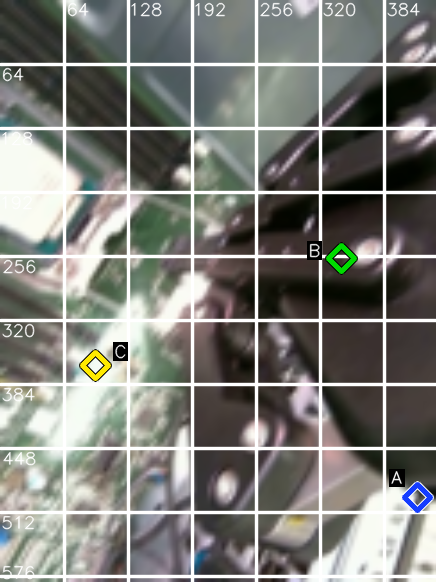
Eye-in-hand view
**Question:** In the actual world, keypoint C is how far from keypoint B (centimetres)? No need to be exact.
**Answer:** 16 centimetres

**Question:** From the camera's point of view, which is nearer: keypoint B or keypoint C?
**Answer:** keypoint B

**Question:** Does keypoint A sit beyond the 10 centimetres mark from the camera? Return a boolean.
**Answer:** true

